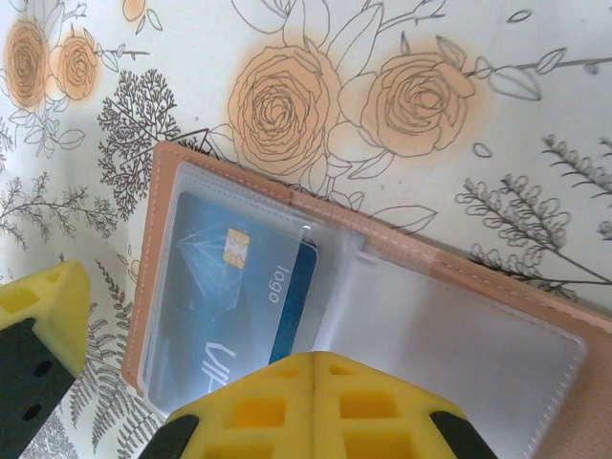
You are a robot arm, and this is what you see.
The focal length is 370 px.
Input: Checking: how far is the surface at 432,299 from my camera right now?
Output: 9.9 centimeters
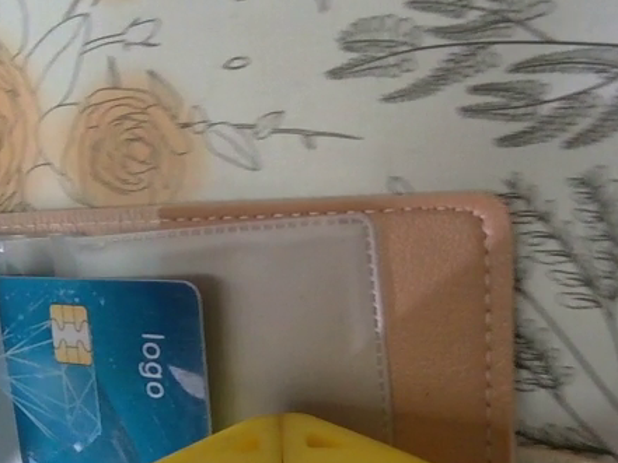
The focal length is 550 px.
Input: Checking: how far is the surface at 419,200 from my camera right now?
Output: 8.9 centimeters
